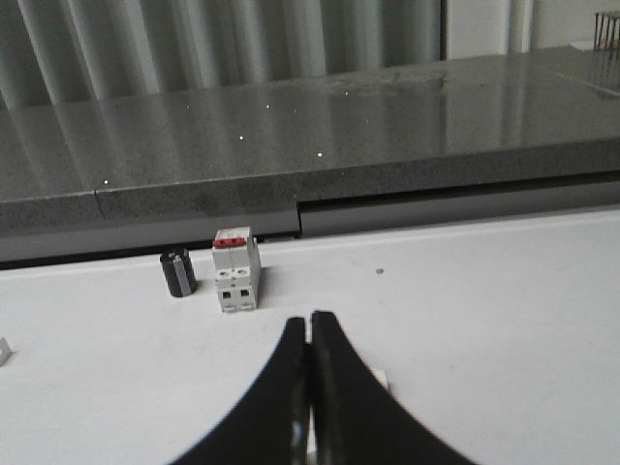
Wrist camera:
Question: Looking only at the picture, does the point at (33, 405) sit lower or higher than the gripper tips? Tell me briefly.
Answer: In the picture, the point at (33, 405) appears lower than the gripper tips.

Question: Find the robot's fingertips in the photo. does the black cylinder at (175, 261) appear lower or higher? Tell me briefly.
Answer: The black cylinder at (175, 261) is higher in the photo.

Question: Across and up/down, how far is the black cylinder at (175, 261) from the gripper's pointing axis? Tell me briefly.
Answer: The gripper should go 5.5 inches left and 5.5 inches down.

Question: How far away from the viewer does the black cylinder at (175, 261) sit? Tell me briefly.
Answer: Roughly 19.3 inches from the viewpoint.

